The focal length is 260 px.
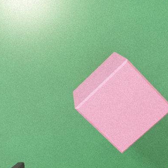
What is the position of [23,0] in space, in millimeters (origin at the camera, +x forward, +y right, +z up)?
(239, -56, 77)

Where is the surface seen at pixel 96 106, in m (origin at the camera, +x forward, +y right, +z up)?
(0.208, 0.010, -0.018)

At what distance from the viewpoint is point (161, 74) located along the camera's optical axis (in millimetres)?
264

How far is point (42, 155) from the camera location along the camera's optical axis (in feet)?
0.90

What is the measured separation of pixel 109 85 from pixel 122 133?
4.2cm

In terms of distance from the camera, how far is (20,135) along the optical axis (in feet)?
0.88

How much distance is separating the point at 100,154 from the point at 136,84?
107 millimetres

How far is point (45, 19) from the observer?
24.4 cm

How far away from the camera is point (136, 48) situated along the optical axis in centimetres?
25.7

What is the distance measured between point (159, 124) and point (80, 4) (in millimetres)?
145

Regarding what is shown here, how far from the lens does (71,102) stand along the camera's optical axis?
0.26 m

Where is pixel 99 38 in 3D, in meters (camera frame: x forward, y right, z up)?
(0.252, 0.015, 0.043)

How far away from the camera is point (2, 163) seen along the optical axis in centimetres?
27.4

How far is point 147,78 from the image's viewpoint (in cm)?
26.4

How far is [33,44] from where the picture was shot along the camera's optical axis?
0.25m
